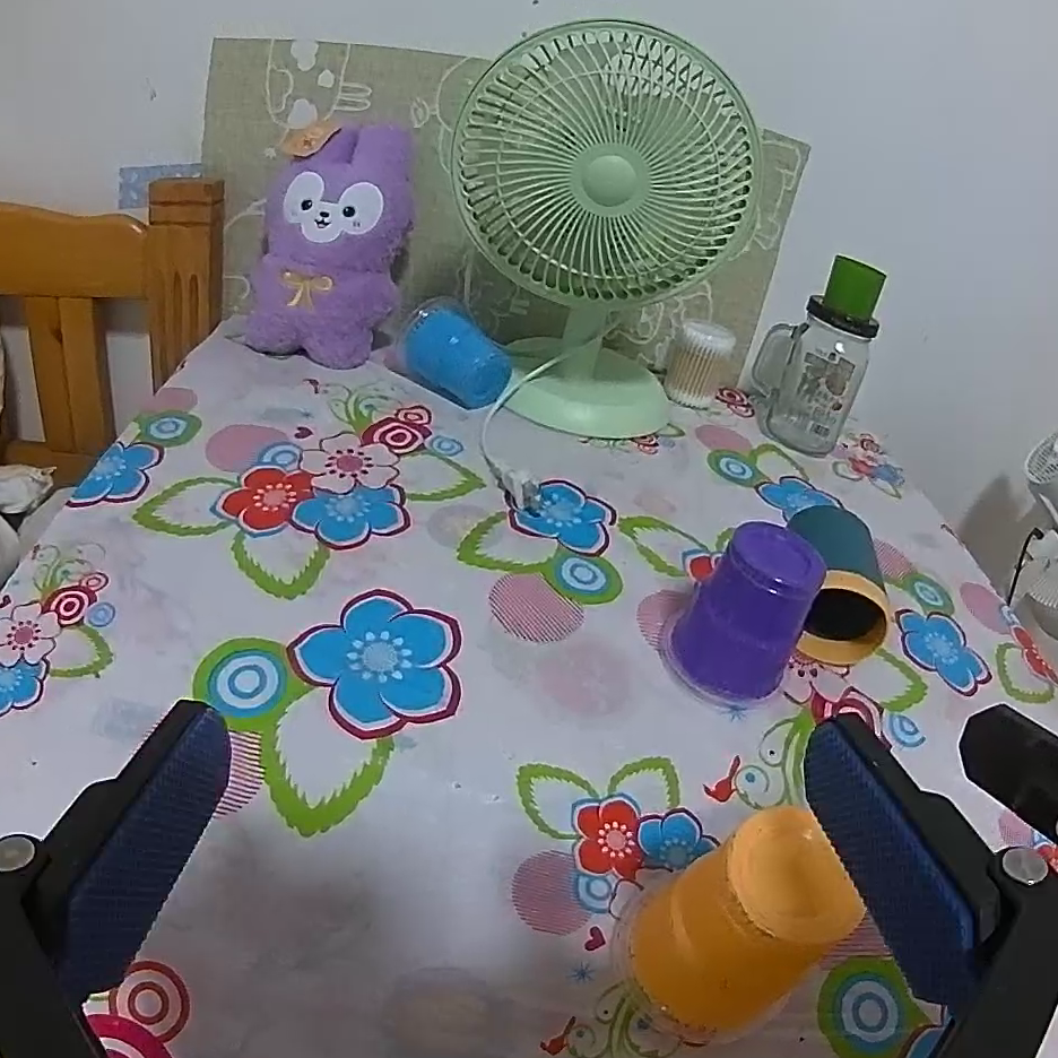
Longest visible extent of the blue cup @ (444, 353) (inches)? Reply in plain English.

I make the blue cup @ (444, 353) about 3.9 inches.

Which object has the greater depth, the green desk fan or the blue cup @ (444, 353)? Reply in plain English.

Looks like the blue cup.

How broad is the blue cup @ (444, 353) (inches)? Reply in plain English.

Something like 2.6 inches.

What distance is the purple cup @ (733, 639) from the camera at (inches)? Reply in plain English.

It's 12.9 inches away.

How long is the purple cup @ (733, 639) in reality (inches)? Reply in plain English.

Roughly 3.7 inches at its longest.

